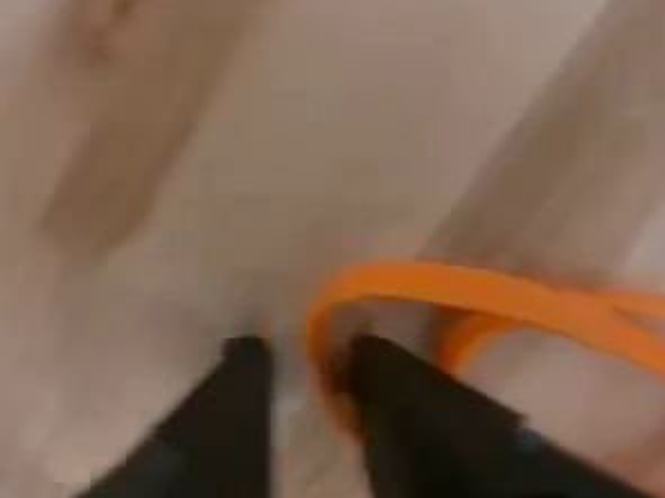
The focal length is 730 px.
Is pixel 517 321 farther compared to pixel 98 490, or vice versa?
pixel 517 321

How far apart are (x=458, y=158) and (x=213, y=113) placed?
0.034 metres

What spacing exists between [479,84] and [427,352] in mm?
38

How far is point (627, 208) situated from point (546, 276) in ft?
0.048

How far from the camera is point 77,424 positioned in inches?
4.17

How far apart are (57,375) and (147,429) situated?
1.6cm

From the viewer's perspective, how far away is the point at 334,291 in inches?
4.07

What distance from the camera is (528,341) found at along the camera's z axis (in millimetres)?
113

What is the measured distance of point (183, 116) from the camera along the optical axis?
92mm

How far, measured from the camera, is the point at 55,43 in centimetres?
8.6

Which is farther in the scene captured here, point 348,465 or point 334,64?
point 348,465

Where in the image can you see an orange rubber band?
(603, 321)

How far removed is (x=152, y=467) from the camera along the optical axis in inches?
2.51

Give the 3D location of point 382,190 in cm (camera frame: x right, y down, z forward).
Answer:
(0.6, -0.8, 10.1)

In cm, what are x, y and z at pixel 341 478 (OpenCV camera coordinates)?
(0.1, 3.7, 11.8)

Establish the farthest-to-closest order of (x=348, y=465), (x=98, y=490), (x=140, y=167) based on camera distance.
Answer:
(x=348, y=465) → (x=140, y=167) → (x=98, y=490)

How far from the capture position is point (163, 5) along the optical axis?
8.7 centimetres

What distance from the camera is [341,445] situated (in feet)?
0.378
